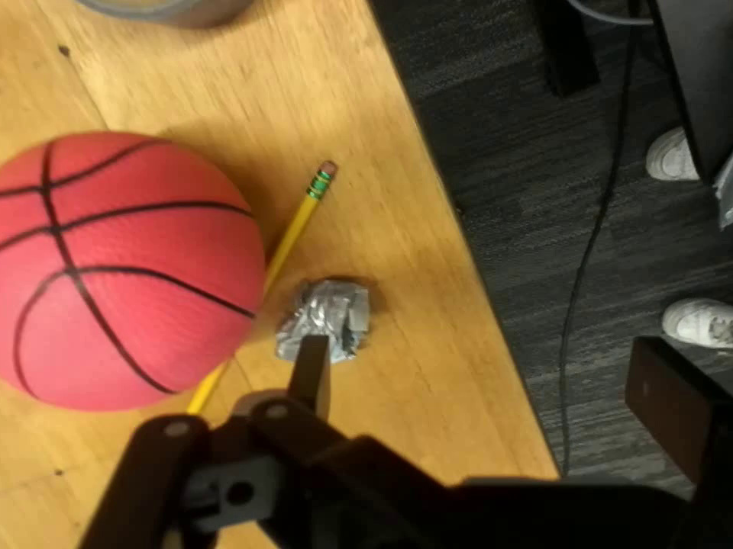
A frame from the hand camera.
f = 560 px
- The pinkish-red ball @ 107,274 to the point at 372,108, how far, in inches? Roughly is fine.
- That's roughly 5in.
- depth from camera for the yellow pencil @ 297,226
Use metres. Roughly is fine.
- The camera is 0.28m from the yellow pencil @ 297,226.
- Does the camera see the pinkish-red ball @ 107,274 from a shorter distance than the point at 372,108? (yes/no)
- yes
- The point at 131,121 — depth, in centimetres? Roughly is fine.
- Roughly 28cm.
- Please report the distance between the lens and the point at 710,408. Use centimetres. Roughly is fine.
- Approximately 12cm.
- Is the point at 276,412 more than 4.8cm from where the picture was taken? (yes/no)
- yes
